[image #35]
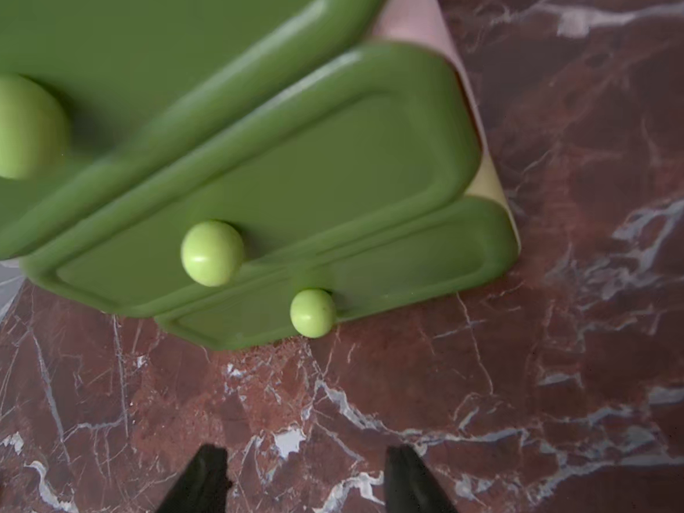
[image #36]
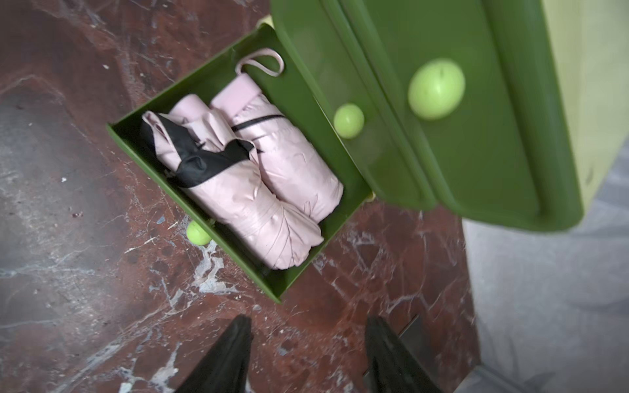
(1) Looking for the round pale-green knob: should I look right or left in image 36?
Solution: Right.
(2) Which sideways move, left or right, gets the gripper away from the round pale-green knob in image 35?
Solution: Right.
